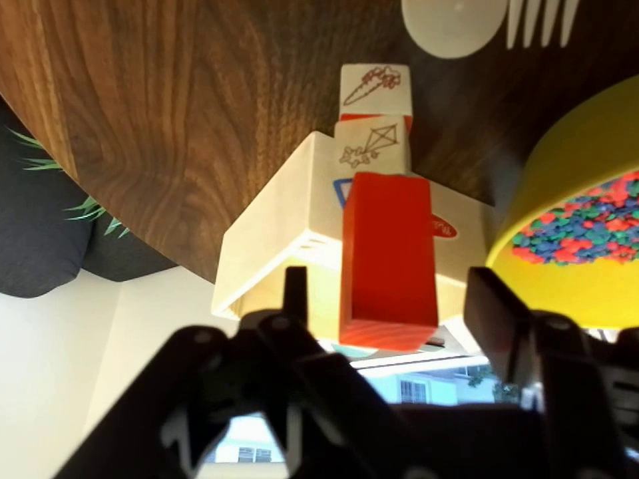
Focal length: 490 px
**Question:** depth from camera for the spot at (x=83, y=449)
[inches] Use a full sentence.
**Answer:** The spot at (x=83, y=449) is at a depth of 3.2 inches.

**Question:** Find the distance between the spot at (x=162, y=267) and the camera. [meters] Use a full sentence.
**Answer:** From the viewpoint of this photo, the spot at (x=162, y=267) is 1.480 meters away.

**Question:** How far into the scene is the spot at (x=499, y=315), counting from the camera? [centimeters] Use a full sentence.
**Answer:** The range from the camera to the spot at (x=499, y=315) is 14.3 centimeters.

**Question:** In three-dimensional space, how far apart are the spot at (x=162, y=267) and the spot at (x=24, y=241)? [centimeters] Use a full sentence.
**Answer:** Measured point to point, the spot at (x=162, y=267) and the spot at (x=24, y=241) are 40.8 centimeters apart.

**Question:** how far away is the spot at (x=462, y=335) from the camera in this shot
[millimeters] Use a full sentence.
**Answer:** The camera is separated from the spot at (x=462, y=335) by 461 millimeters.

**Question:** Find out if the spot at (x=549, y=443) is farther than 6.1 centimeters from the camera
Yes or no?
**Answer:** yes

